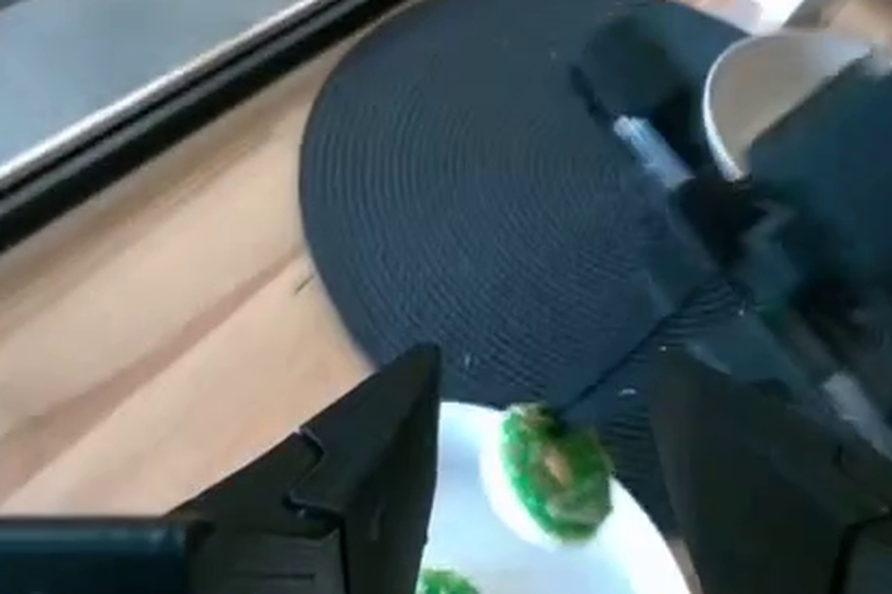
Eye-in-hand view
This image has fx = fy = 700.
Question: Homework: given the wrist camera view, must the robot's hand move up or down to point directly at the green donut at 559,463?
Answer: down

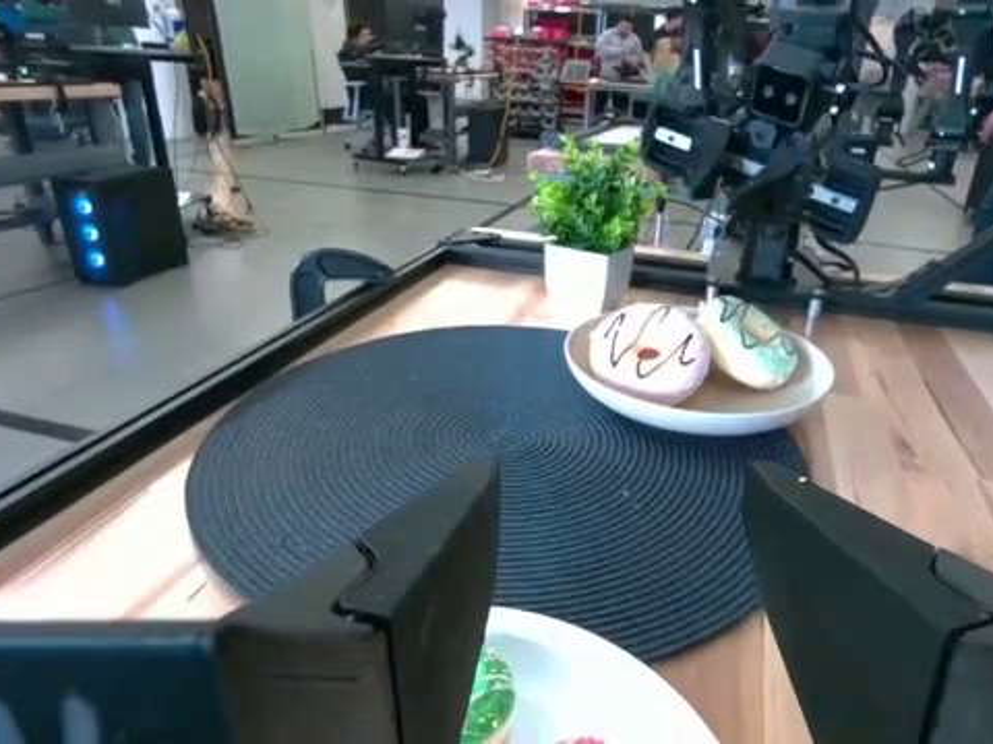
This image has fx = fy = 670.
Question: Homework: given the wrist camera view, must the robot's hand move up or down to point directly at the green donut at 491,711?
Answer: down

